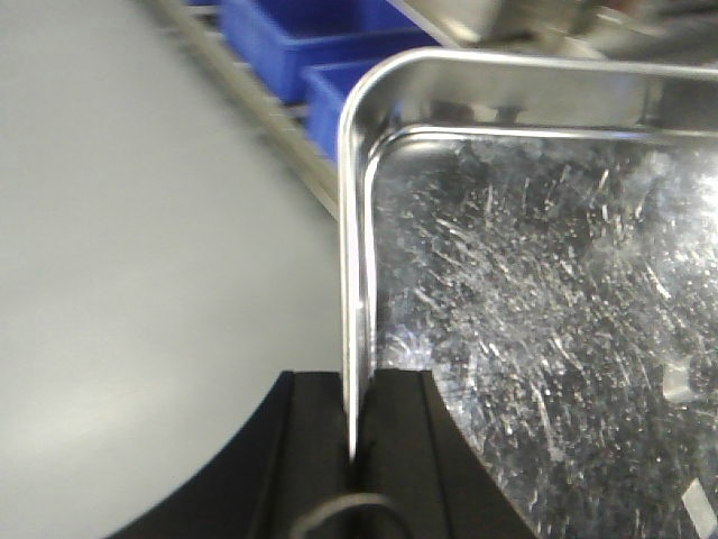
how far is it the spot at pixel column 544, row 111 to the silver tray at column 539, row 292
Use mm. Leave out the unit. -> 57
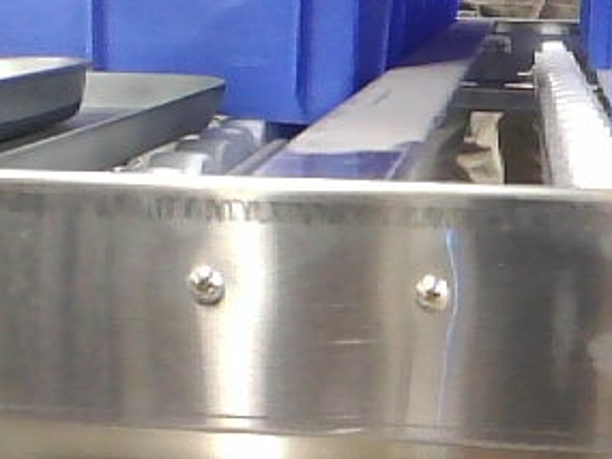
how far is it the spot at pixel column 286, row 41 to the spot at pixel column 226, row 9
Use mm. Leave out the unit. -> 32
